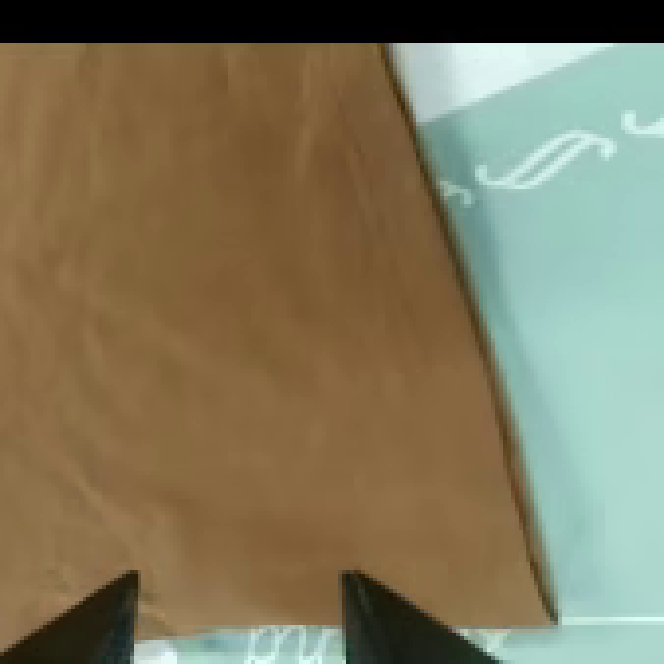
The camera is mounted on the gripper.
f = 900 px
the spot at pixel [119, 555] z distance from camera (centimeters) = 33.6
nearer of the spot at pixel [500, 630] and the spot at pixel [21, 159] = spot at pixel [500, 630]
point-to-point distance the spot at pixel [119, 555]–the spot at pixel [249, 497] (centimeters) = 7.4
viewer distance to the spot at pixel [249, 497] (centimeters) = 29.7
camera-to-spot at pixel [442, 269] distance (centimeters) = 24.8
the spot at pixel [610, 387] vs the spot at pixel [221, 351] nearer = spot at pixel [610, 387]
